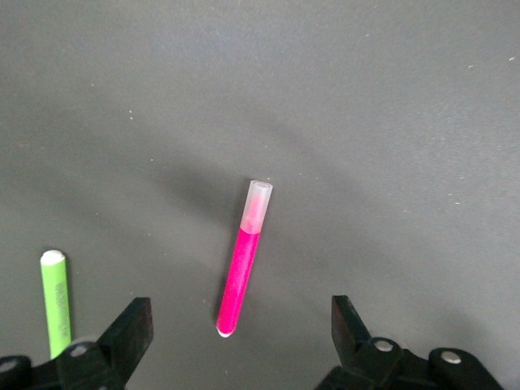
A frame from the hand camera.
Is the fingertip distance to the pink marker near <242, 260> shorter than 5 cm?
No.
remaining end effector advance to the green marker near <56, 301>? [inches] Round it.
Around 3 in.
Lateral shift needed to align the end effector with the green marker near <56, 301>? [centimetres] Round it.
Left by 15 cm.
